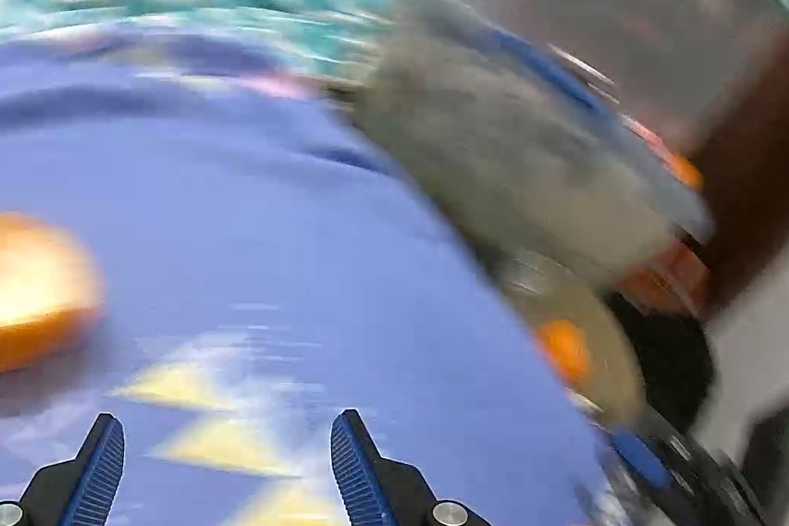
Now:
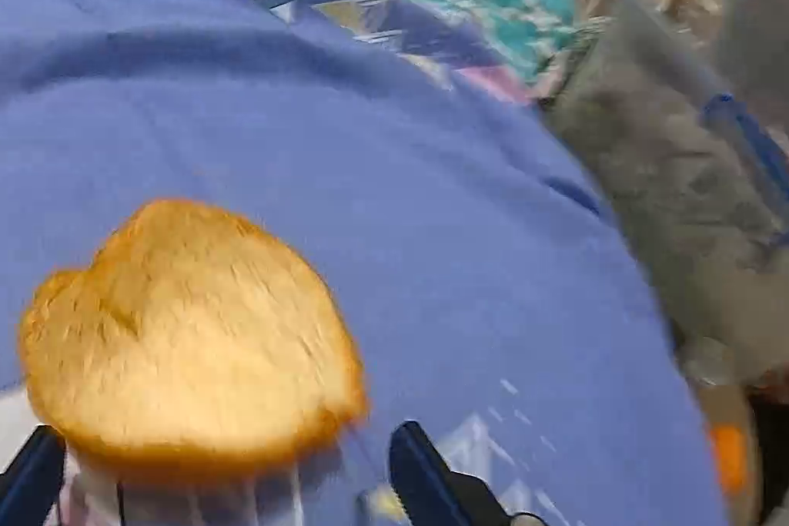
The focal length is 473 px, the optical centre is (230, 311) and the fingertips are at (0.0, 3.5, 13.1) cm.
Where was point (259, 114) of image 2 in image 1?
[67, 148]
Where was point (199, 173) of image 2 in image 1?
[18, 197]
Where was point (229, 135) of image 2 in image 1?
[41, 168]
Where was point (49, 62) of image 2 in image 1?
out of view
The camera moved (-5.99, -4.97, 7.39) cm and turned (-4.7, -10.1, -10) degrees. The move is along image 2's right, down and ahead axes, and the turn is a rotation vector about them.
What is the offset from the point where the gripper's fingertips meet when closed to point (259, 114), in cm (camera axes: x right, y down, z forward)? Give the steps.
Same point in image 1: (67, 148)
Lens distortion: too large to triangulate
Depth ~ 24.6 cm
Right of the camera ~ 1.6 cm
Down from the camera ~ -10.9 cm
Offset = (right, down, depth) - fingertips = (1.6, -10.9, 24.6) - (0.0, 3.5, 13.1) = (1.6, -14.4, 11.5) cm
Is that point where the fingertips would close? no
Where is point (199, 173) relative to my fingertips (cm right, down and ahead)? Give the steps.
Same point in image 1: (18, 197)
Lens distortion: too large to triangulate
Depth ~ 21.3 cm
Right of the camera ~ -1.4 cm
Down from the camera ~ -6.4 cm
Offset = (right, down, depth) - fingertips = (-1.4, -6.4, 21.3) - (0.0, 3.5, 13.1) = (-1.4, -9.9, 8.2) cm
Is that point where the fingertips would close? no
